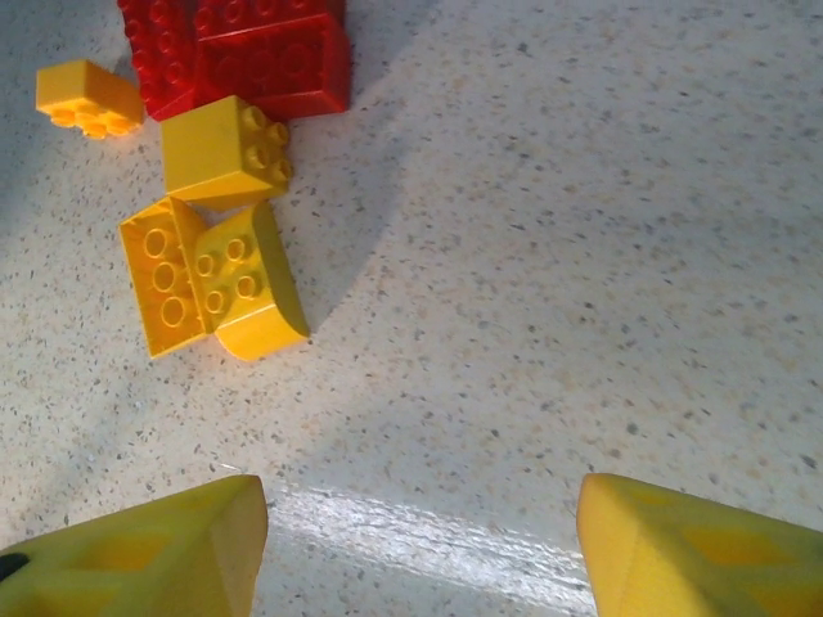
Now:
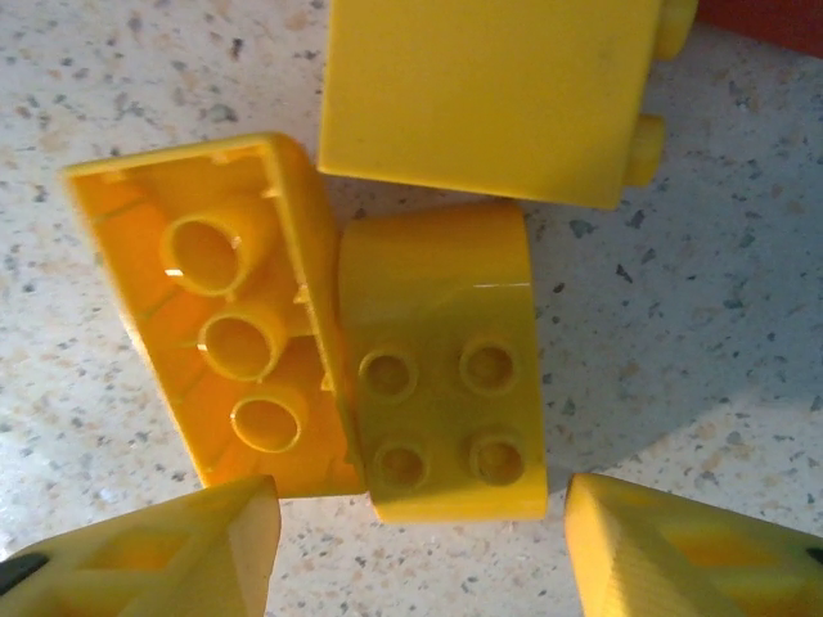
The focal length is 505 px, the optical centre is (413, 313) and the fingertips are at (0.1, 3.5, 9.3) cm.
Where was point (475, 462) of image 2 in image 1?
[235, 287]
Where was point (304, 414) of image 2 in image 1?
[185, 303]
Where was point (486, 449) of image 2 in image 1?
[240, 282]
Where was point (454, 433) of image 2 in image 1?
[230, 281]
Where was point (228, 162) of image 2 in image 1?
[160, 207]
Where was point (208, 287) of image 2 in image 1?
[155, 254]
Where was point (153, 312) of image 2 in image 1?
[139, 270]
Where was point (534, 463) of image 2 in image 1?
[266, 285]
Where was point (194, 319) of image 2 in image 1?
[152, 273]
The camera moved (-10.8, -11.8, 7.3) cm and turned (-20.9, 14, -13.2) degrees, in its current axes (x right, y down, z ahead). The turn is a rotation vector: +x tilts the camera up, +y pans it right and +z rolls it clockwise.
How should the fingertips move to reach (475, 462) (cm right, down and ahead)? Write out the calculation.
In image 1: (235, 287)
Lens distortion: small
Without the rotation = (235, 287) rotated by (20.9, -14, 13.2) degrees = (86, 2)
Parallax in y = 2 − 462 = -460 px
Pixels from centre = 2 − 313 = -311 px
Depth = (focal length × move down − pixels from centre × move ahead) ÷ parallax = (505 × (-11.8) − (-311) × 7.3) ÷ (-460) = (-5959 − (-2270.3)) ÷ (-460) = -3688.7 ÷ (-460) = 8.0 cm
Right of the camera = (x − centre x) × depth ÷ focal length = (475 − 413) × 8.0 ÷ 505 = 1.0 cm
Down from the camera = (y − centre y) × depth ÷ focal length = (462 − 313) × 8.0 ÷ 505 = 2.4 cm
Offset = (right, down, depth) − fingertips = (1.0, 2.4, 8.0) − (0.1, 3.5, 9.3) = (0.9, -1.1, -1.3) cm
Between the fingers? maybe
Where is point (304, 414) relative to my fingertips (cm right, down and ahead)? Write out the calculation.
In image 1: (185, 303)
Lens distortion: small
Without the rotation = (185, 303) rotated by (20.9, -14, 13.2) degrees = (12, 3)
Parallax in y = 3 − 414 = -411 px
Pixels from centre = 3 − 313 = -310 px
Depth = (focal length × move down − pixels from centre × move ahead) ÷ parallax = (505 × (-11.8) − (-310) × 7.3) ÷ (-411) = (-5959 − (-2263)) ÷ (-411) = -3696 ÷ (-411) = 9.0 cm
Right of the camera = (x − centre x) × depth ÷ focal length = (304 − 413) × 9.0 ÷ 505 = -1.9 cm
Down from the camera = (y − centre y) × depth ÷ focal length = (414 − 313) × 9.0 ÷ 505 = 1.8 cm
Offset = (right, down, depth) − fingertips = (-1.9, 1.8, 9.0) − (0.1, 3.5, 9.3) = (-2.0, -1.7, -0.3) cm
Between the fingers? maybe
